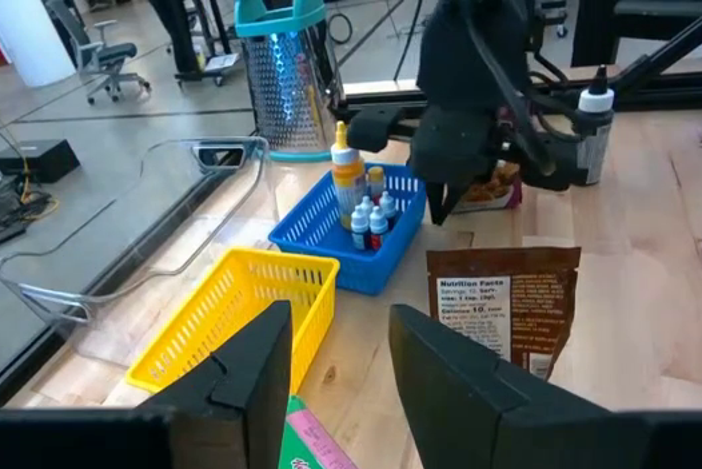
In a 180-degree rotated copy of this photo, is the gripper to the left of the Taco Seasoning Mix pouch seen at (501, 289)?
1) no 2) yes
1) no
When packing items in order from the camera's right side to its left side, would the gripper be packed after the Taco Seasoning Mix pouch seen at (501, 289)?
1) no 2) yes
2) yes
